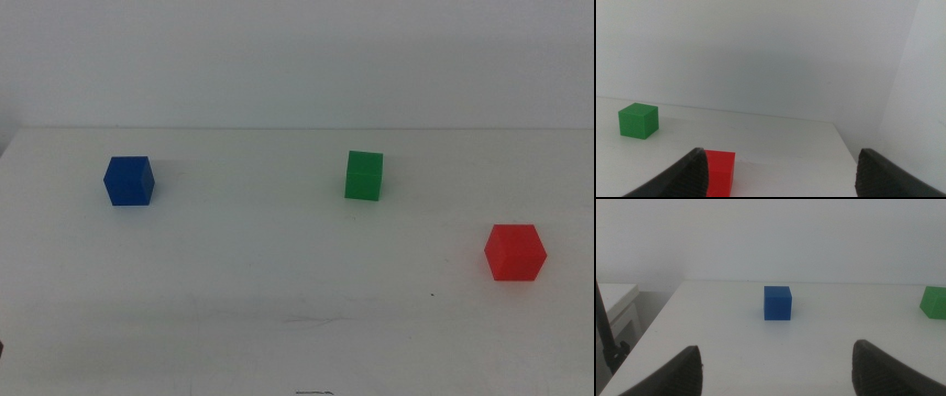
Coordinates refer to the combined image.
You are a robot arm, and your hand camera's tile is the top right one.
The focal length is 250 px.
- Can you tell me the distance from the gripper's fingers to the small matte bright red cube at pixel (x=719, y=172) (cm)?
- 24.5 centimeters.
